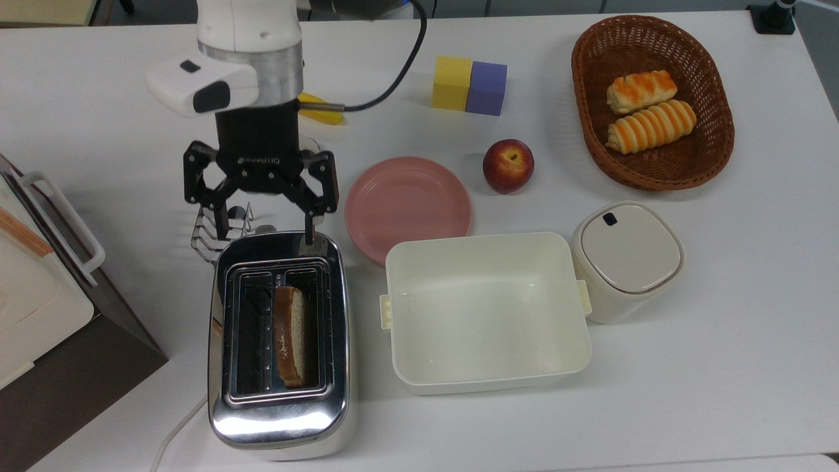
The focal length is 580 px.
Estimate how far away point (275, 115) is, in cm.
52.1
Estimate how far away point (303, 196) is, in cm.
59.1
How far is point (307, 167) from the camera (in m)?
0.580
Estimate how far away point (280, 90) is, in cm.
50.4
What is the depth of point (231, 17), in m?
0.460
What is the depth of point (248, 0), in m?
0.451
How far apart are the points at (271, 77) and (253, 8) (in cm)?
5.6
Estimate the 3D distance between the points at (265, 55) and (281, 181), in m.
0.135
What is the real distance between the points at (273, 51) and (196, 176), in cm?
16.8
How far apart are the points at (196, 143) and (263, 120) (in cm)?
10.1
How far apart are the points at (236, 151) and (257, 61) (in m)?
0.093
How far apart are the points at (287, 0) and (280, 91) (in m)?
0.074
